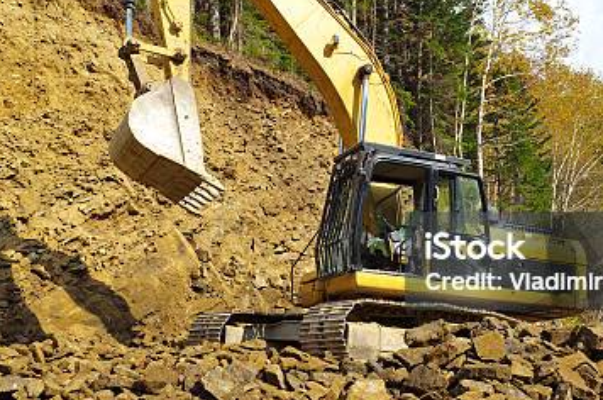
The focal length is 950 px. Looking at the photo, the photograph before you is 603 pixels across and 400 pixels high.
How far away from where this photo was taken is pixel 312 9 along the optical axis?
1035 centimetres

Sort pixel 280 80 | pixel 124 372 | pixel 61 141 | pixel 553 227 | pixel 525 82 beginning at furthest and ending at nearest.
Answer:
pixel 525 82, pixel 280 80, pixel 61 141, pixel 553 227, pixel 124 372

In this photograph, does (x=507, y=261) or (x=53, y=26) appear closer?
(x=507, y=261)

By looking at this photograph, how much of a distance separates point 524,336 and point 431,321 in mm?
927

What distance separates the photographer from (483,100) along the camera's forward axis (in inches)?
1078

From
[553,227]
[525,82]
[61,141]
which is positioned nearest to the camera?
[553,227]

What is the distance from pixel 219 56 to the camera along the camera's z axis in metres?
16.9

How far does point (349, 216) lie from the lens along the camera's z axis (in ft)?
30.8

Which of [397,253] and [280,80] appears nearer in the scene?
[397,253]

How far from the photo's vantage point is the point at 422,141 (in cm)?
2969

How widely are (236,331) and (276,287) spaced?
481 centimetres

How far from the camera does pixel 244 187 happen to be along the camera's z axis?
51.7 feet

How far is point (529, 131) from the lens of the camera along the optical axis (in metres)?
31.7

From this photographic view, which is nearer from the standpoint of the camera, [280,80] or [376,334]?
[376,334]

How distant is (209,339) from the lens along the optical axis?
10.1 metres

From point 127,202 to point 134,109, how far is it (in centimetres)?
461

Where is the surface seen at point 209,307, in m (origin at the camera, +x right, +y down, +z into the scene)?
(-1.25, 1.45, 13.02)

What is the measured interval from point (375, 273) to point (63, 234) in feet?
15.8

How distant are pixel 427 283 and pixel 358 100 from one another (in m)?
2.17

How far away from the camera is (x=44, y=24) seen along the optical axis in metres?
13.6

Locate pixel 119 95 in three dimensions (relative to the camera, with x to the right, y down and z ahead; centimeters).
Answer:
(-266, -152, 1386)

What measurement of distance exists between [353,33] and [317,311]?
3.25 meters

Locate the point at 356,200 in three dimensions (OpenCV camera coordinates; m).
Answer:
(0.54, 0.01, 9.34)
